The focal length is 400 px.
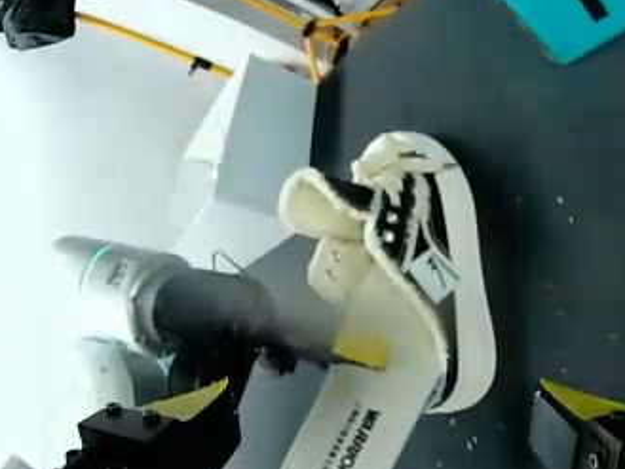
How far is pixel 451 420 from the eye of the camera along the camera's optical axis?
277mm

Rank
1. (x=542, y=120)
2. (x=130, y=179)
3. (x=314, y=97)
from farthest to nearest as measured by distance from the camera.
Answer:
1. (x=130, y=179)
2. (x=314, y=97)
3. (x=542, y=120)

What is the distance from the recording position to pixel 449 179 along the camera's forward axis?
0.317 meters

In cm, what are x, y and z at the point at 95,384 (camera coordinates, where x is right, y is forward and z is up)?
(-22.1, 33.7, -14.1)

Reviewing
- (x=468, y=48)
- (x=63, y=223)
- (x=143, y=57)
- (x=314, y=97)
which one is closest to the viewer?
(x=468, y=48)

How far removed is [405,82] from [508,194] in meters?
0.235

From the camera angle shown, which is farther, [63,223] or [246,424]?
[63,223]

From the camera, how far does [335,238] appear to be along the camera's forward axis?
12.67 inches

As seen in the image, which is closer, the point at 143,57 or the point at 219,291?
the point at 219,291

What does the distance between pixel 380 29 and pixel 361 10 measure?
2.031 metres

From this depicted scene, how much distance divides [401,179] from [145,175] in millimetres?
1601

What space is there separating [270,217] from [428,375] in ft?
1.196

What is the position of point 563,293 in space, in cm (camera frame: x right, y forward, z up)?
(16.4, 22.7, -3.9)

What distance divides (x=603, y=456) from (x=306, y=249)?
0.511 meters

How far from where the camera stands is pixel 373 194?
300 mm

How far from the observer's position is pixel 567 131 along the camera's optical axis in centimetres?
25.1

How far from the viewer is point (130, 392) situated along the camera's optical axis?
1.105 feet

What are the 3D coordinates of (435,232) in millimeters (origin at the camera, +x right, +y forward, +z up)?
(92, 292, 2)

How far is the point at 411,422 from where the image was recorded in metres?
0.226

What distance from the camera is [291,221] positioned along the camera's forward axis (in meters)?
0.313

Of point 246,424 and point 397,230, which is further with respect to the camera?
point 246,424

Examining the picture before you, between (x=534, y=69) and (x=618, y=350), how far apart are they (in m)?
0.243

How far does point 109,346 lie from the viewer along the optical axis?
35.3 centimetres
